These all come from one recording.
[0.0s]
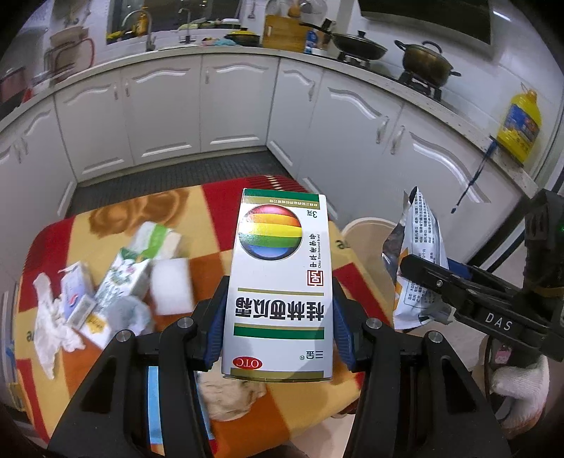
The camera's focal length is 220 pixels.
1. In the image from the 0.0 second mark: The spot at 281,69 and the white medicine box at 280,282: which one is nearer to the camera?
white medicine box at 280,282
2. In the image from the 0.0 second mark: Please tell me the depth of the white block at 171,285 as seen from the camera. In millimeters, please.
196
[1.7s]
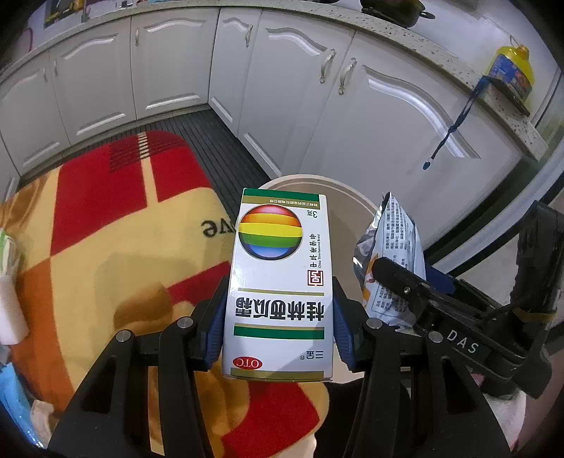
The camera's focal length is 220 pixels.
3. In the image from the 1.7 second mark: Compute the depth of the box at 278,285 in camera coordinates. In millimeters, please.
101
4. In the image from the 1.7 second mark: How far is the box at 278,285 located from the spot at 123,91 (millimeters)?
1318
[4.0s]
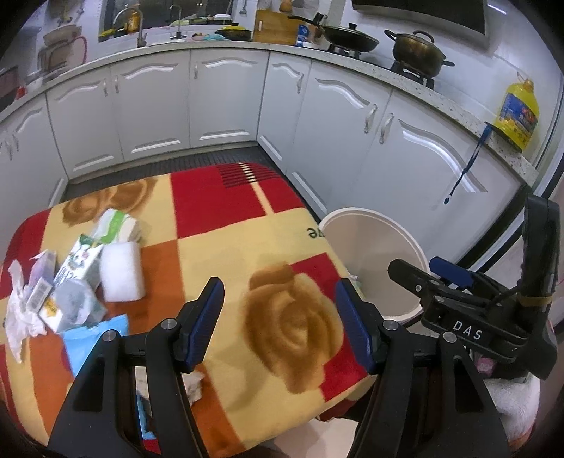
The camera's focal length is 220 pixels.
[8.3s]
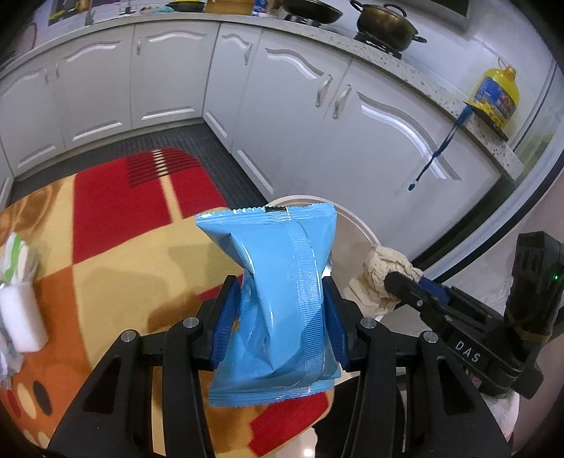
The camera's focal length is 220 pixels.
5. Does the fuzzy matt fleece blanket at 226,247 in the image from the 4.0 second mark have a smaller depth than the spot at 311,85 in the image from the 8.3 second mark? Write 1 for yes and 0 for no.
1
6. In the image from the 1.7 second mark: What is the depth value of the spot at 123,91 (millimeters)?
759
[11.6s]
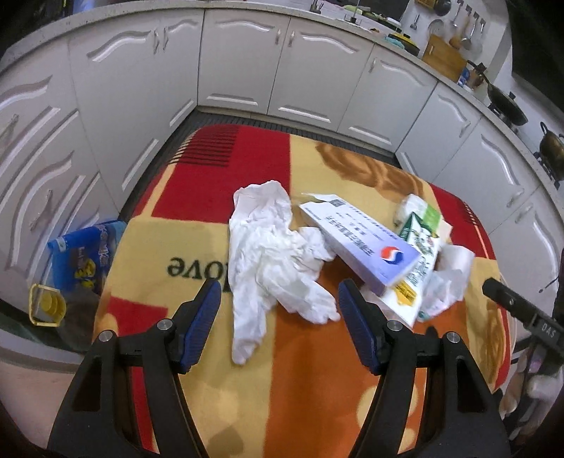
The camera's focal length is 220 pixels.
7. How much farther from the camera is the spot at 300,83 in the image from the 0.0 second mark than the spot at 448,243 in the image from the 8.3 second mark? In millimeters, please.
547
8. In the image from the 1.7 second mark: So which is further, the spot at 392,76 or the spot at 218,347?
spot at 392,76
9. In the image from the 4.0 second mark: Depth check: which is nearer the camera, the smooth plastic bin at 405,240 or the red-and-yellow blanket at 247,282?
red-and-yellow blanket
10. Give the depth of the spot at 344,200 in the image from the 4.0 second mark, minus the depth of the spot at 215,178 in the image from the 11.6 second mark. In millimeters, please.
602
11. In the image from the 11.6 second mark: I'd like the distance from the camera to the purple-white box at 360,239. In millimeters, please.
162
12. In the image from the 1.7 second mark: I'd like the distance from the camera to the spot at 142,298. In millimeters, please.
138
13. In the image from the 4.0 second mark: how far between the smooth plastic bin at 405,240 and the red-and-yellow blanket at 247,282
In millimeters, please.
393
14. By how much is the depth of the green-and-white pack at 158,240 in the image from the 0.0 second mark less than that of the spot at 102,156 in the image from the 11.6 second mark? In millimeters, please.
216
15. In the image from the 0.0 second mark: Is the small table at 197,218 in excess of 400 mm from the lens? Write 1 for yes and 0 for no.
0
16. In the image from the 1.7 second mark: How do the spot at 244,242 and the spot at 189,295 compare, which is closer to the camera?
spot at 244,242
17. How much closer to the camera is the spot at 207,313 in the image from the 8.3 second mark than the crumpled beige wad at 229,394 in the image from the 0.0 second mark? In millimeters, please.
57
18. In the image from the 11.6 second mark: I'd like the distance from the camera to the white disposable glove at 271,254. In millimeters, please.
156
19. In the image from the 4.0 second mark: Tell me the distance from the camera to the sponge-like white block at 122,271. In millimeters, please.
166
